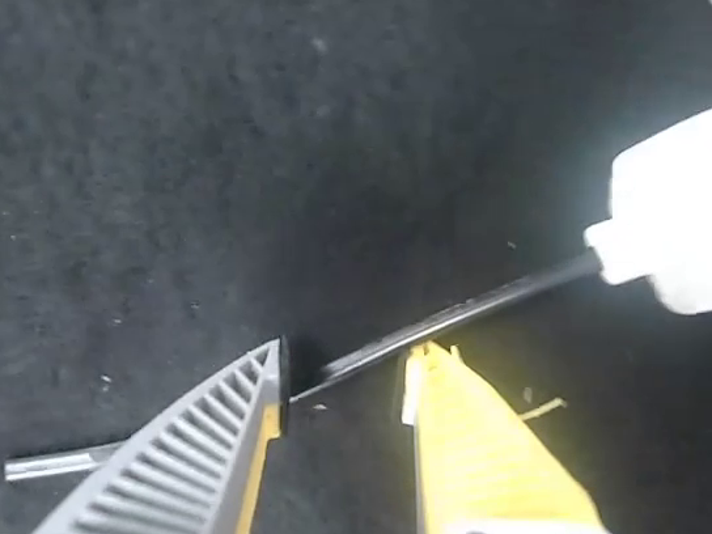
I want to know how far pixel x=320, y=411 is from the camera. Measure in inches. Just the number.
5.1

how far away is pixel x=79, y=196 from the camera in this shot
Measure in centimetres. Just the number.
12.0

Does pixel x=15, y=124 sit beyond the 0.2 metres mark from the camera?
no

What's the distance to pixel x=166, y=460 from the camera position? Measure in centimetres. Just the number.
8.9

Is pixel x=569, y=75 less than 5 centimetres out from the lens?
no

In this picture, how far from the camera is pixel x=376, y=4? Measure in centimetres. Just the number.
11.2

